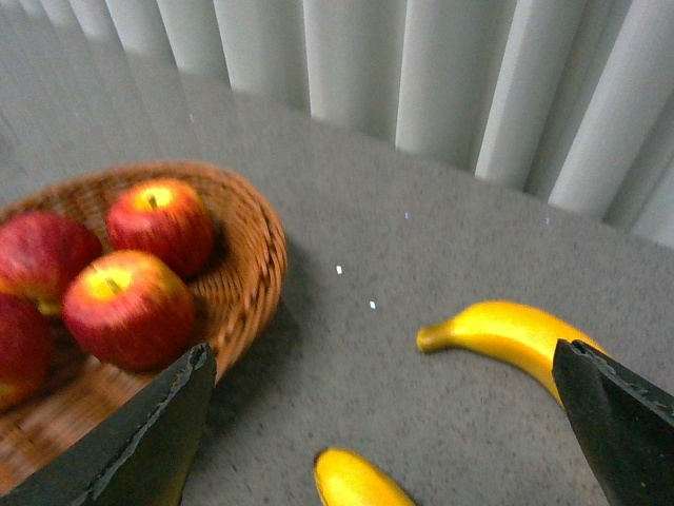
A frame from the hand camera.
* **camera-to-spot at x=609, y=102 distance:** 13.2 inches
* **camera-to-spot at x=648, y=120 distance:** 13.5 inches
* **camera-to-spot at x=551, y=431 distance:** 9.9 inches
